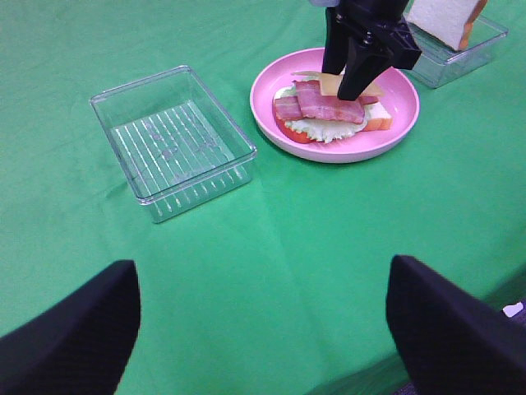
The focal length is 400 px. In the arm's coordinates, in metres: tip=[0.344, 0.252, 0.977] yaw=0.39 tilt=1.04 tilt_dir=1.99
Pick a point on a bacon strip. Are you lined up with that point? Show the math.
Bacon strip: pixel (316, 106)
Going straight down, the gripper lands: below the picture
Error right in the picture ≈ 0.061 m
Error up in the picture ≈ 0.310 m
Picture right, in the arm's axes = (cos(yaw), sin(yaw)) = (cos(0.39), sin(0.39)) = (0.925, 0.380)
Picture up, in the arm's axes = (-sin(yaw), cos(yaw)) = (-0.380, 0.925)
Move = error right · picture right + error up · picture up = 0.061 · (0.925, 0.380) + 0.310 · (-0.380, 0.925) = (-0.061, 0.310) m
Goal = tip + move = (0.344, 0.252) + (-0.061, 0.310) = (0.283, 0.562) m
Length of the move = √((-0.061)² + 0.310²) = 0.316 m
Lined up (within 0.02 m)? 0.316 ≥ 0.02, so no
